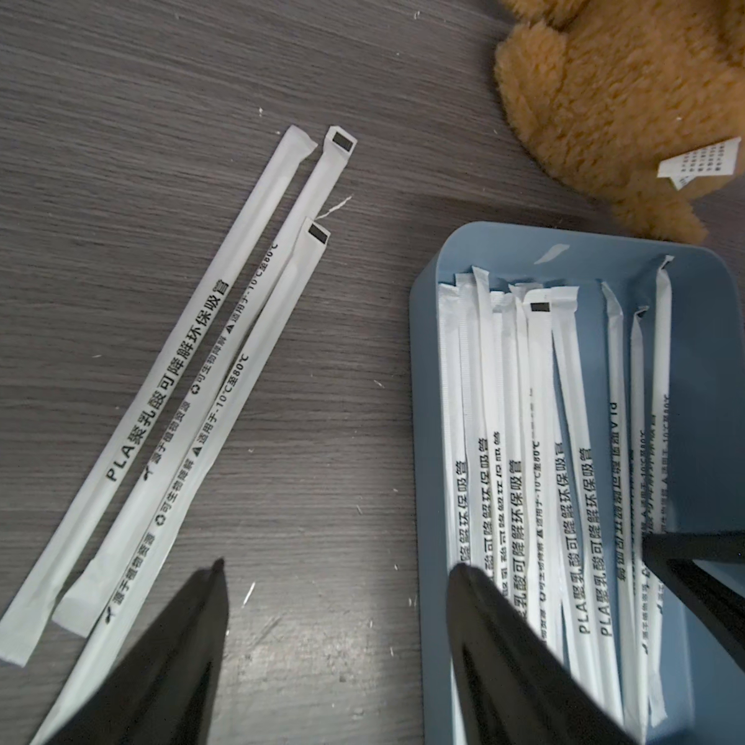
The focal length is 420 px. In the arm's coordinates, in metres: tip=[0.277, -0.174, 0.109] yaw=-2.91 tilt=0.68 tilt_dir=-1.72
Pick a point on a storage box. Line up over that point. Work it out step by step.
Storage box: pixel (717, 709)
Where the gripper would land: (265, 514)
Gap right in the picture ≈ 0.233 m
Gap up in the picture ≈ -0.101 m
Picture right, in the arm's axes = (cos(yaw), sin(yaw)) = (cos(-2.91), sin(-2.91)) = (-0.973, -0.230)
Picture up, in the arm's axes = (-sin(yaw), cos(yaw)) = (0.230, -0.973)
Move = gap right × picture right + gap up × picture up = 0.233 × (-0.973, -0.230) + (-0.101) × (0.230, -0.973) = (-0.250, 0.045) m
Target = tip + move = (0.277, -0.174) + (-0.250, 0.045) = (0.027, -0.129) m
Length of the move = √((-0.250)² + 0.045²) = 0.254 m
Lined up before the move (within 0.02 m)? 0.254 ≥ 0.02, so no
